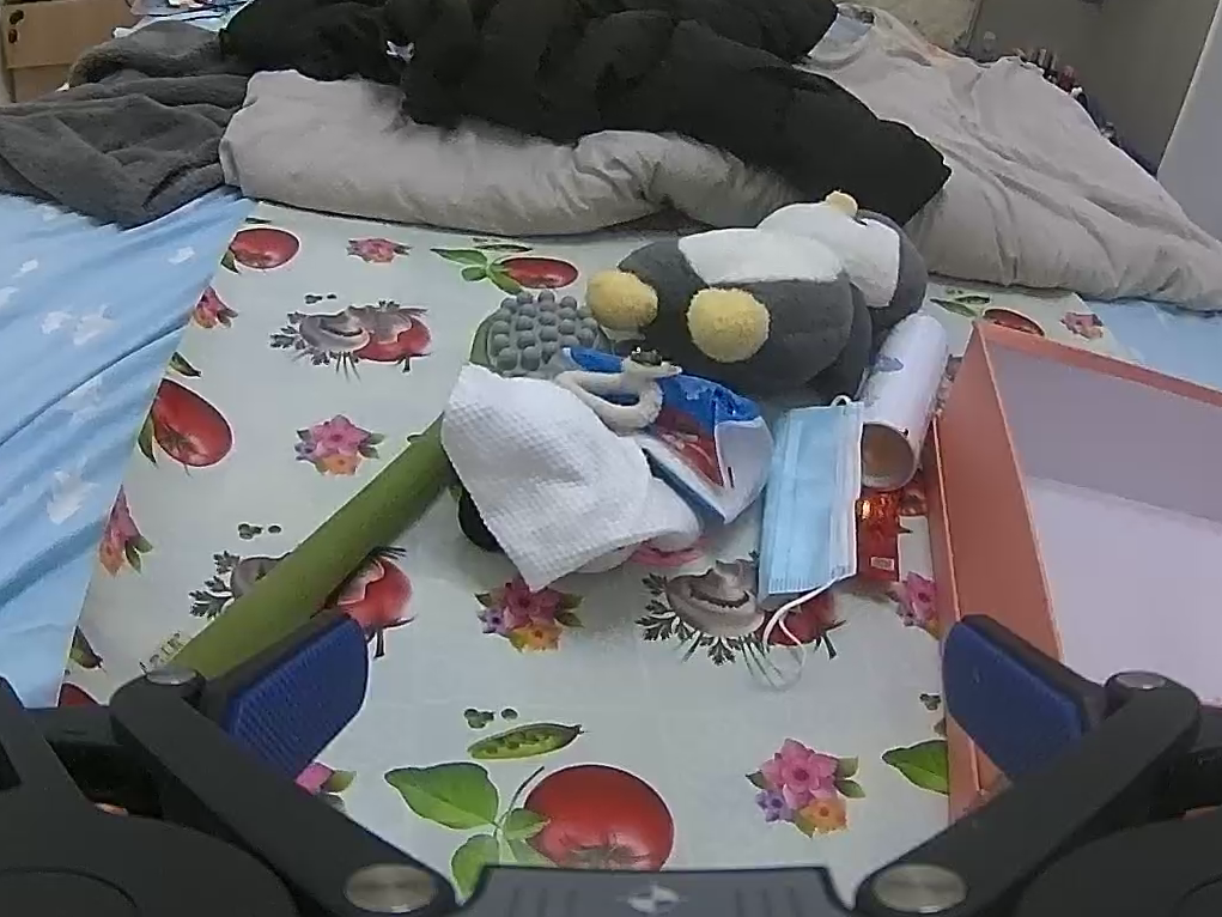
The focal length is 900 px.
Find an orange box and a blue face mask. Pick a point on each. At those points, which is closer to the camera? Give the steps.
Orange box: at (1122, 512), depth ≈ 65.9 cm
Blue face mask: at (809, 546), depth ≈ 53.4 cm
Comparison: 53.4 < 65.9
Closer to the camera: blue face mask
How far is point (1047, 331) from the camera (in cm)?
92.0
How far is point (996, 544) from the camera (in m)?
0.474
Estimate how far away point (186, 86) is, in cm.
92.6
